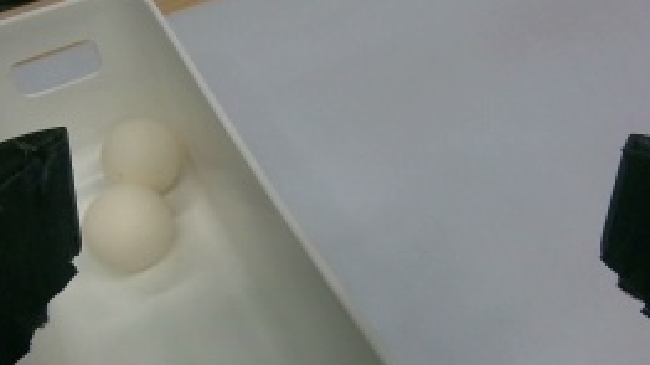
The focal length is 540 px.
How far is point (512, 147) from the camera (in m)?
0.309
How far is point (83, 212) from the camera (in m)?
0.281
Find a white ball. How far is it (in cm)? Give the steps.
Location: (127, 224)
Edge pixels: (98, 196), (160, 258)
Size in the image = sqrt((160 - 98)^2 + (258 - 196)^2) = 88 px
Physical size: about 4.1 cm
Distance from the camera = focal length * physical size / size in the image = 540 * 4.1 / 88 = 25.2 cm
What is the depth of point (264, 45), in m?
0.367
